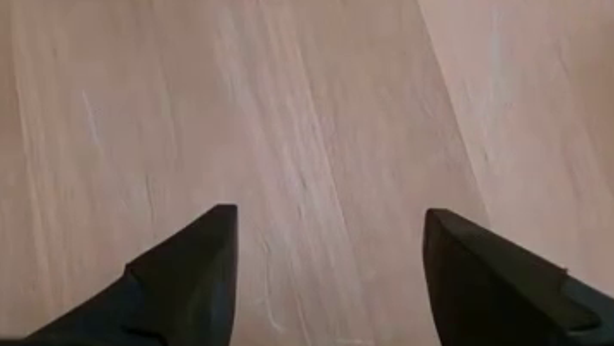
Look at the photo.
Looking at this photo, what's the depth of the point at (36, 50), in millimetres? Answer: 172 mm
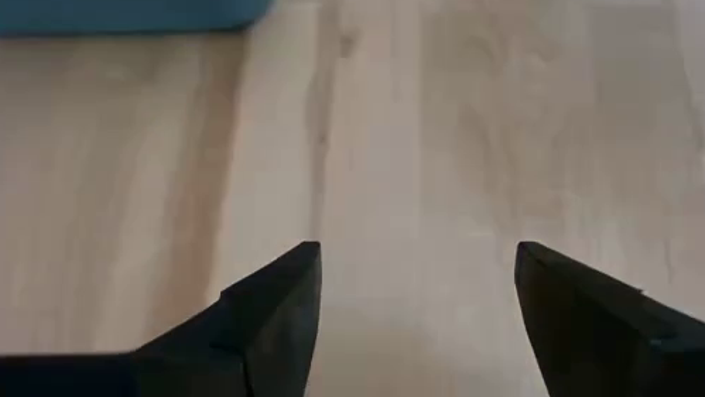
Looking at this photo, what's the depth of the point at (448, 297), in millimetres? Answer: 203 mm
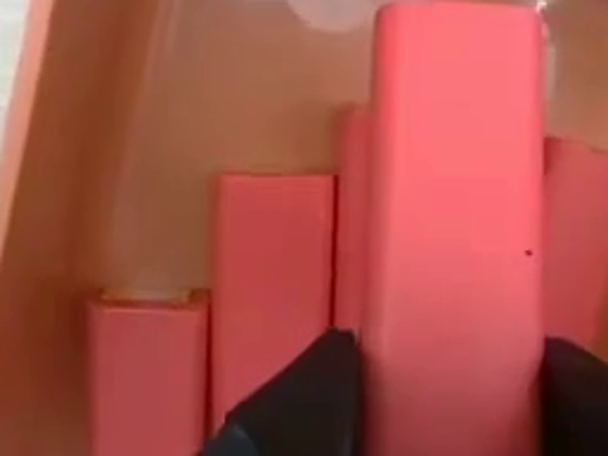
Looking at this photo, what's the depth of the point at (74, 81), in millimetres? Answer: 128 mm
